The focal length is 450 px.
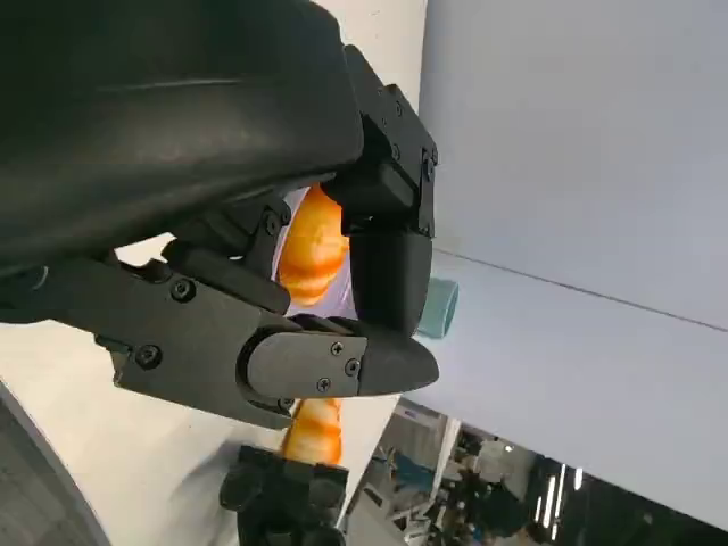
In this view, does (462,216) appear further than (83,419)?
Yes

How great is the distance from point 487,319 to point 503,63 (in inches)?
15.34

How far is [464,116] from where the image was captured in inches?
22.81

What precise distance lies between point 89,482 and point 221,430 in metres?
0.12

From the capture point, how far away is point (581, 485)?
3.41 m

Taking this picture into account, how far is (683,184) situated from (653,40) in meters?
0.16

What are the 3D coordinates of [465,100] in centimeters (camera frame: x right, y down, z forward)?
(12.2, -22.3, 56.9)

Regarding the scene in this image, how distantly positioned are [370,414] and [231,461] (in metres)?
0.45

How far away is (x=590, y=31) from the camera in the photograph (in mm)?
455

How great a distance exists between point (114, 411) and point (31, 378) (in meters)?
0.06

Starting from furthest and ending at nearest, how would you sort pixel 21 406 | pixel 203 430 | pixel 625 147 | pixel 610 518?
pixel 610 518 → pixel 625 147 → pixel 203 430 → pixel 21 406

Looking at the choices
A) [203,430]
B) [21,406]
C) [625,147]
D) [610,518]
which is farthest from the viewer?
[610,518]

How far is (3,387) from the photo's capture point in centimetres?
18.5

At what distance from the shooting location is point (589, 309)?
25.04 inches

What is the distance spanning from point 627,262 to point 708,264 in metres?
0.08

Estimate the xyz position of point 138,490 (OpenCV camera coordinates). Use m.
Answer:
(-0.145, 0.135, 0.277)

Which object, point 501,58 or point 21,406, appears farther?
point 501,58

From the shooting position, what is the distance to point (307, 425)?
1.484 ft

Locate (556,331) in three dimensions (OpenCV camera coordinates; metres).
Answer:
(0.285, 0.087, 0.683)

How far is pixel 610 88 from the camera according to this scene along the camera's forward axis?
47.4 centimetres

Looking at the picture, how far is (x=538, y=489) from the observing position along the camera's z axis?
11.391 ft

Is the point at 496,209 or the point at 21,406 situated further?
the point at 496,209

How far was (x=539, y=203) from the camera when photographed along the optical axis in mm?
582
